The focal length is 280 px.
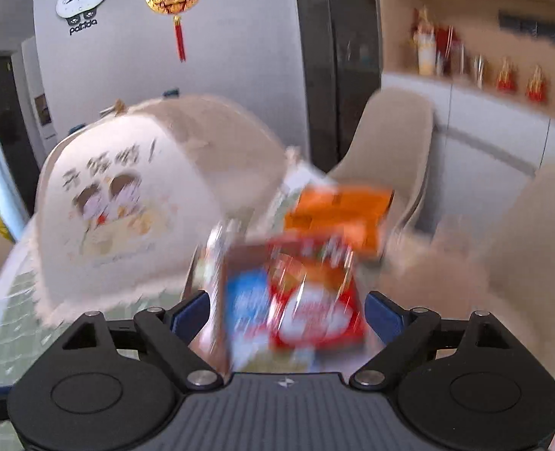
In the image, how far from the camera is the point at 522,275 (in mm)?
538

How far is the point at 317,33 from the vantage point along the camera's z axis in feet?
4.976

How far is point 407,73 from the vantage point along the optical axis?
39.97 inches

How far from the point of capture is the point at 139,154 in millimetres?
405

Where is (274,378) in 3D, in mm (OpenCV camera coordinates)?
(-1, 34, 56)

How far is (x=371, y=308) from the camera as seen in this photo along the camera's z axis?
0.391 ft

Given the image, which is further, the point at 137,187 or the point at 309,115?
the point at 309,115

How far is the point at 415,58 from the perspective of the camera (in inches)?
41.44

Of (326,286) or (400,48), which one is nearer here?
(326,286)

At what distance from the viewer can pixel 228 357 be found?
26.9cm

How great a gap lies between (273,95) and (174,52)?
78.6cm

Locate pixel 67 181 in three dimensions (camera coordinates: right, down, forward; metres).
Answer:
(-0.351, -0.073, 0.372)

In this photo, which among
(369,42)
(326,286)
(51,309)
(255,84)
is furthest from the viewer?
(255,84)

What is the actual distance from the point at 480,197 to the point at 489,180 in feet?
0.268

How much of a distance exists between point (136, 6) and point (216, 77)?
2.595 feet

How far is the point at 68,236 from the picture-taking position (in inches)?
14.50

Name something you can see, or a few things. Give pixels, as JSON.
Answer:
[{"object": "wooden box", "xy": [215, 313]}]

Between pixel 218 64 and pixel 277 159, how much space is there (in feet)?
4.604
